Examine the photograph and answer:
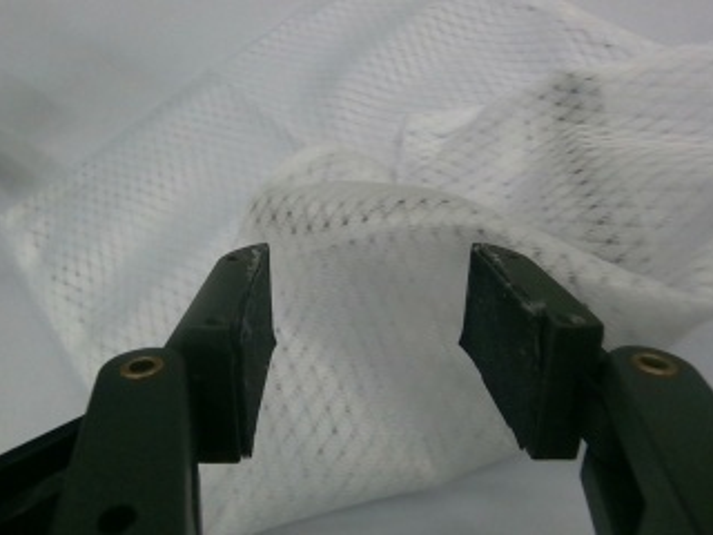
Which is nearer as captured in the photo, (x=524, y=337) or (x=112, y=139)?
(x=524, y=337)

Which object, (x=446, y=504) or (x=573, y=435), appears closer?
(x=573, y=435)

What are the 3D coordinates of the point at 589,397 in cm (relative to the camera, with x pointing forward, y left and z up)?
(7.5, -3.6, -2.0)

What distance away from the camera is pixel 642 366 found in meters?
0.072

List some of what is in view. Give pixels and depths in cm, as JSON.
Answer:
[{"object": "cloth", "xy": [495, 188], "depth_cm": 19.2}]

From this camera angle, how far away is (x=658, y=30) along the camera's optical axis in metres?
0.236

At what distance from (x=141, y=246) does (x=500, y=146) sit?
0.166m

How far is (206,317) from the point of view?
77 mm

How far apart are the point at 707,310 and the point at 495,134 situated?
0.101 metres

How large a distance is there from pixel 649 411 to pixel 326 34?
26.8 cm

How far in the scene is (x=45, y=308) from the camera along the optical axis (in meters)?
0.213

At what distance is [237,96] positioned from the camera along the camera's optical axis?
0.867 ft

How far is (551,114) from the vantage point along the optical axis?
195mm

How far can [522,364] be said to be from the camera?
0.271ft

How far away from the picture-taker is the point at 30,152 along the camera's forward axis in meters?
0.271

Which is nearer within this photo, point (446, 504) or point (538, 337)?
point (538, 337)

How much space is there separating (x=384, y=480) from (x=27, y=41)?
1.248ft

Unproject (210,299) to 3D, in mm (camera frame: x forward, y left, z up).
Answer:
(83, 25, -6)
